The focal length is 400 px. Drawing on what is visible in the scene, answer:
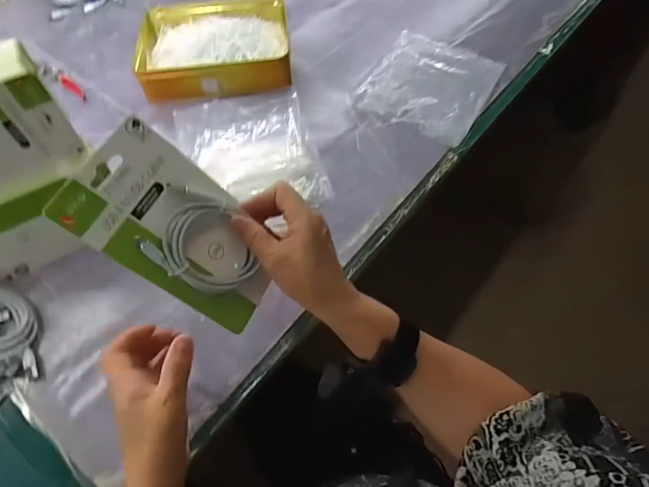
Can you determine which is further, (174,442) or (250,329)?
(250,329)

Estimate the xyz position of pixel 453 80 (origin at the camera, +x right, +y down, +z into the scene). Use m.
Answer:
(0.220, -0.279, 0.681)

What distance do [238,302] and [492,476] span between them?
25.6cm

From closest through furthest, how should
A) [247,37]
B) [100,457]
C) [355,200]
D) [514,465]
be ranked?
[514,465]
[100,457]
[355,200]
[247,37]

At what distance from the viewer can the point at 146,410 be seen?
0.317 metres

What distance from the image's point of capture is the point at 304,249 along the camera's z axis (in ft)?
1.078

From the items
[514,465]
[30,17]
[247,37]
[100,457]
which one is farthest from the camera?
[30,17]

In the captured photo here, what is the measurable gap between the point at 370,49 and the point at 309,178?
0.354m

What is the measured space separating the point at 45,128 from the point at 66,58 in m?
0.396

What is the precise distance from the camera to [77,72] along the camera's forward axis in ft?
2.276

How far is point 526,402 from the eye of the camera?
0.327 meters

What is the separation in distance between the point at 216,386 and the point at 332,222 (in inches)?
9.54

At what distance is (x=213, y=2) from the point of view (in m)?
0.744

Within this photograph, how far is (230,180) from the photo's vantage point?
0.554 m

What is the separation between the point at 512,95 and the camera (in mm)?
667

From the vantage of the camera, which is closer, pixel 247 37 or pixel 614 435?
pixel 614 435

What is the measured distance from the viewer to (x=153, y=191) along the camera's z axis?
317mm

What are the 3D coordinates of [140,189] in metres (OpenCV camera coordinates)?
(-0.144, -0.042, 0.310)

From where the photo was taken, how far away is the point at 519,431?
0.321m

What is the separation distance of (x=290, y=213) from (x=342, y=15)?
0.627 m

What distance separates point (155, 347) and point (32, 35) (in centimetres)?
74.9

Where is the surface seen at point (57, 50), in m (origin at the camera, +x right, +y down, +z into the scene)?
(-0.490, -0.354, 0.731)

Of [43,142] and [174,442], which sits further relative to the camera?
[43,142]
